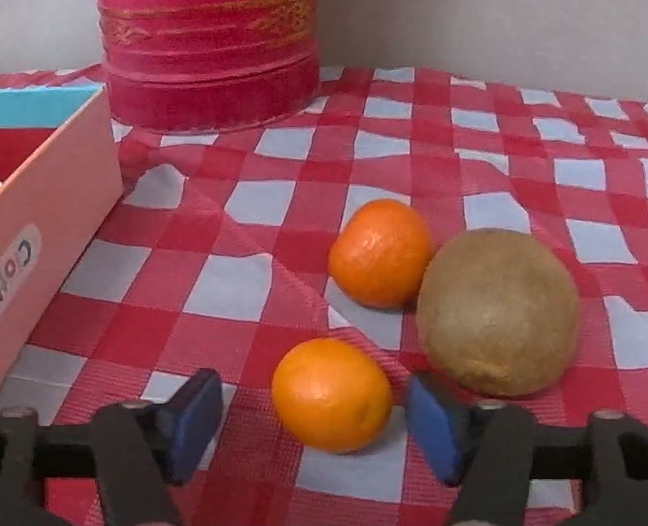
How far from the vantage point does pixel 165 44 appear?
0.907ft

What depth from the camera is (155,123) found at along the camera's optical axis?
30.4 centimetres

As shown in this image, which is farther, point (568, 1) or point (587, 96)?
point (587, 96)

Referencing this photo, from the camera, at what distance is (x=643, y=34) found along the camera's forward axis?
1.165 ft

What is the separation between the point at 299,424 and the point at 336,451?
0.53 inches

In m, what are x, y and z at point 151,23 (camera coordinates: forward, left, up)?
(0.270, 0.095, 0.132)

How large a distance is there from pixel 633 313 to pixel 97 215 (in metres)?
0.232

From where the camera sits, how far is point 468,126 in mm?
315

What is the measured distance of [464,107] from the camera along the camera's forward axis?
1.106 feet

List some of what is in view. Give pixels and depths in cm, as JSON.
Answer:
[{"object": "small orange", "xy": [332, 394], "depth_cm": 13.7}, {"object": "brown kiwi", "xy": [497, 310], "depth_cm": 14.9}]

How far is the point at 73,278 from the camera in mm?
208

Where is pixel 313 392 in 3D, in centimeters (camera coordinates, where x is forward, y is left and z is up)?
(13.8, 0.3, -3.3)

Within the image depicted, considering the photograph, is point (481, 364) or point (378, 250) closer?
point (481, 364)

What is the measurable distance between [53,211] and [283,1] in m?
0.181

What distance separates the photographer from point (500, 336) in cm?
14.7

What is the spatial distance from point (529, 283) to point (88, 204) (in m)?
0.178

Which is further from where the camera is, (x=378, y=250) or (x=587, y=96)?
(x=587, y=96)

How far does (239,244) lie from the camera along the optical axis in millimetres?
226
